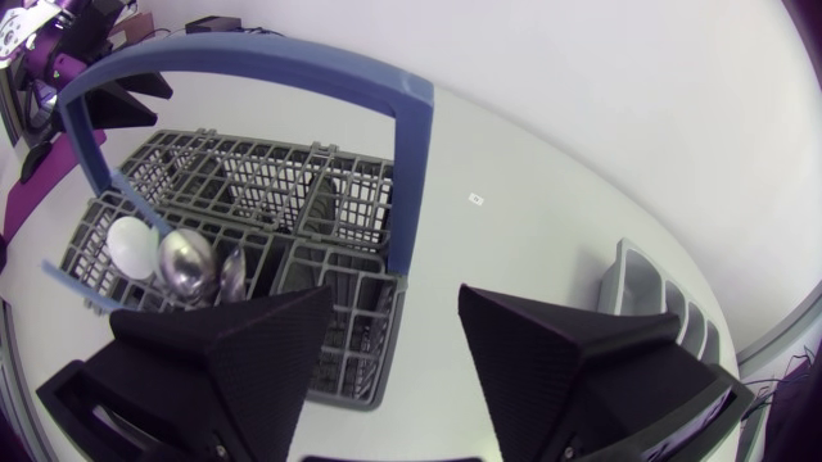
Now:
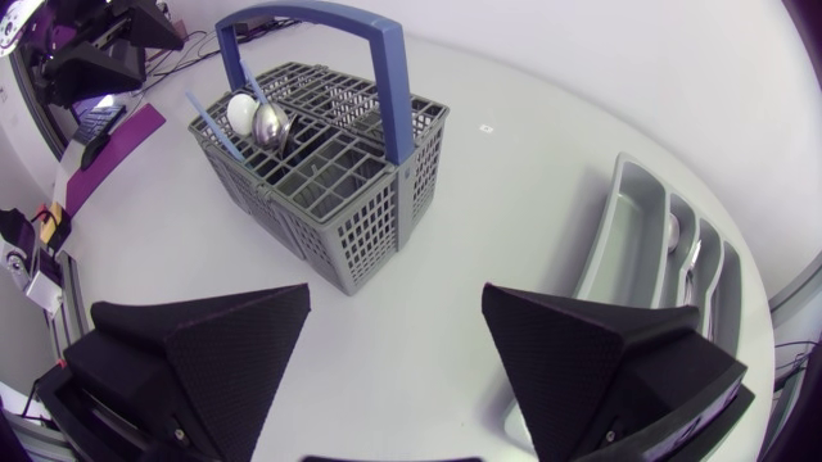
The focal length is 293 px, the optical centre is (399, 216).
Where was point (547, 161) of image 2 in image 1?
[542, 242]
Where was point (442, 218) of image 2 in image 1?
[430, 328]
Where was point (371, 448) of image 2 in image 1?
out of view
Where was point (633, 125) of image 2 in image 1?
[619, 187]
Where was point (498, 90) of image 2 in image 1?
[486, 146]
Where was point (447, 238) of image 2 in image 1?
[436, 353]
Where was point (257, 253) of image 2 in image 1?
hidden
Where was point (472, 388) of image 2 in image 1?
out of view
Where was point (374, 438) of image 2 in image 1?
out of view
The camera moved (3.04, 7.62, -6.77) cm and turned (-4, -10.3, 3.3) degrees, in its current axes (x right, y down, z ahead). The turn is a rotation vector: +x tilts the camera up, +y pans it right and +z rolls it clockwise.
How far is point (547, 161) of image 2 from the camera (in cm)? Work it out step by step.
Same point in image 1: (542, 242)
Lens distortion: too large to triangulate
Depth: about 36.4 cm
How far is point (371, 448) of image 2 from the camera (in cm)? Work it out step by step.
Same point in image 1: out of view, so can't triangulate
Depth: about 17.6 cm
